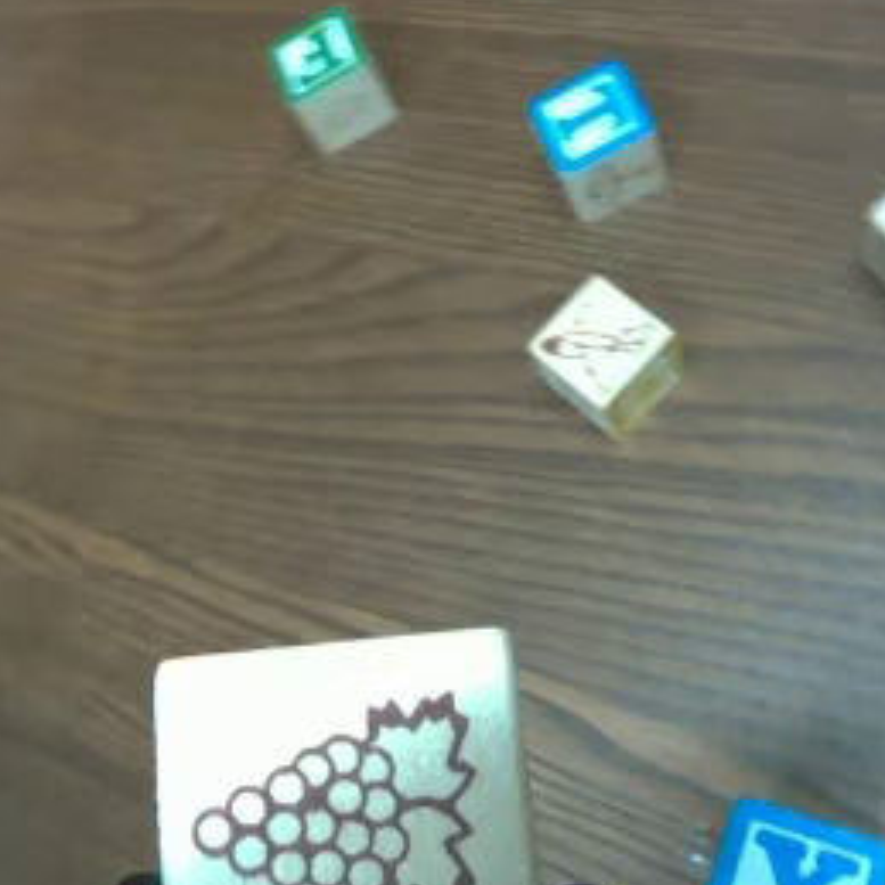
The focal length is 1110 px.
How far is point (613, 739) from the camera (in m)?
0.31
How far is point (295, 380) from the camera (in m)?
0.38
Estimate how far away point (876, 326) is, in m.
0.31
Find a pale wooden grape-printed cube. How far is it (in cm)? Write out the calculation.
Position in the image: (346, 801)
Endpoints: (160, 860), (528, 824)
Apparent size = √((528 - 160)² + (860 - 824)²) = 370 px
Actual size ≈ 3.0 cm
Depth = focal length × actual size / apparent size = 1110 × 3.0 / 370 = 9.0 cm
